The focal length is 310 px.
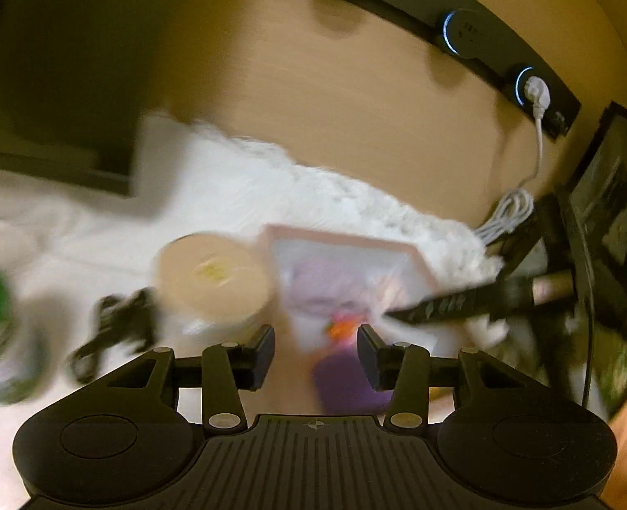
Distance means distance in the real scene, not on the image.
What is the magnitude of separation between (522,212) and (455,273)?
0.489 feet

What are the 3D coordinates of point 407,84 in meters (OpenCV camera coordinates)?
(0.114, -0.207, 0.321)

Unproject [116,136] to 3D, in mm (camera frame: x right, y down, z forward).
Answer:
(-157, -95, 195)

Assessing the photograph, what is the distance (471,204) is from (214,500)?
504mm

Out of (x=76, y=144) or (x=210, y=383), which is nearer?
(x=210, y=383)

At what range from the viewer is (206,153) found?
0.300m

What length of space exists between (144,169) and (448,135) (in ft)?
1.242

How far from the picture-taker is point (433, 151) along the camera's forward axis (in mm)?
384

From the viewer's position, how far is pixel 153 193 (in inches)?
11.40

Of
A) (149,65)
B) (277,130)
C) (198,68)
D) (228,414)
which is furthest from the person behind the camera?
(277,130)

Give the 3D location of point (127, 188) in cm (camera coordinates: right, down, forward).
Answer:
(-15.8, -5.6, 22.3)

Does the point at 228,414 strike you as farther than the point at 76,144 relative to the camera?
No

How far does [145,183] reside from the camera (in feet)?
0.939

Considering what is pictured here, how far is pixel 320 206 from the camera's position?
36.2cm

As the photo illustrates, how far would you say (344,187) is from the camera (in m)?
0.391

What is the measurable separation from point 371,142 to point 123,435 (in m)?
0.389

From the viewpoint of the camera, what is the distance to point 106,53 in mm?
151

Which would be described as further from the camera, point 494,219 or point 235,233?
point 494,219

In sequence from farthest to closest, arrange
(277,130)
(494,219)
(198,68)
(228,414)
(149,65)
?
(494,219) > (277,130) > (198,68) > (149,65) > (228,414)

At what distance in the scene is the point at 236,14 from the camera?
0.826ft

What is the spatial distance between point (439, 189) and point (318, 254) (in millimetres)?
221

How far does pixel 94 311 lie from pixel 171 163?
170mm

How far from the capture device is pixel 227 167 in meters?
0.307
